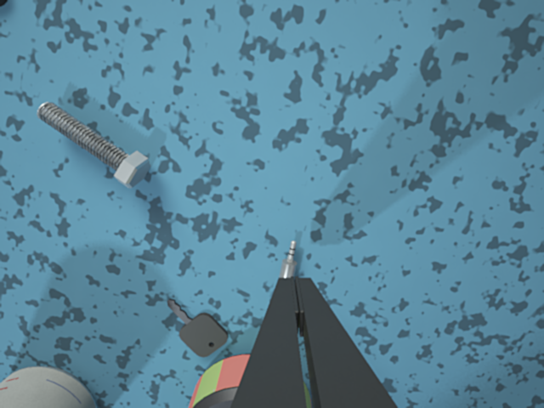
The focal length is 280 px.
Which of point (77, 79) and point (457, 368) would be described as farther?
point (457, 368)

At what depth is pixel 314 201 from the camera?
17.2 centimetres

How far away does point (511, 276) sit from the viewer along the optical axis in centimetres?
18.0

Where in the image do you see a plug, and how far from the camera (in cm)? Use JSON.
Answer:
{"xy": [289, 263], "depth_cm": 17.5}

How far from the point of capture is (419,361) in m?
0.196

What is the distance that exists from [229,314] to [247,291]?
22 millimetres

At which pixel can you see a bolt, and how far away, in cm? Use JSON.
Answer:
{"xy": [96, 144], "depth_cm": 15.5}

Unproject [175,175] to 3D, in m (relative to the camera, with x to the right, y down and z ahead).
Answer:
(-0.059, -0.017, 0.171)

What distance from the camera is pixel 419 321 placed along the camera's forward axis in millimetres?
189

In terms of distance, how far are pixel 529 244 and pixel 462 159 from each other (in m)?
0.071

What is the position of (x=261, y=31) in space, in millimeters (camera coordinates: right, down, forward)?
(-6, -93, 152)

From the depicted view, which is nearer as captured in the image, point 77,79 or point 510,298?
point 77,79

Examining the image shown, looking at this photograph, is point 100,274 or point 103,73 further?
point 100,274

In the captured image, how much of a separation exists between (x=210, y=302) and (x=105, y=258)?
7.4 cm

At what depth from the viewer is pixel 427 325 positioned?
0.189 metres

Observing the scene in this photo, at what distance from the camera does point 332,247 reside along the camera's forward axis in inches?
7.04

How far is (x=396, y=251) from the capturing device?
178mm

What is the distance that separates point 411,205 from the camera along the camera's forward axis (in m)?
0.171

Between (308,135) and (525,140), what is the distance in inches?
4.89

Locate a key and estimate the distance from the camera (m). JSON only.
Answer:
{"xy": [200, 331], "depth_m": 0.192}
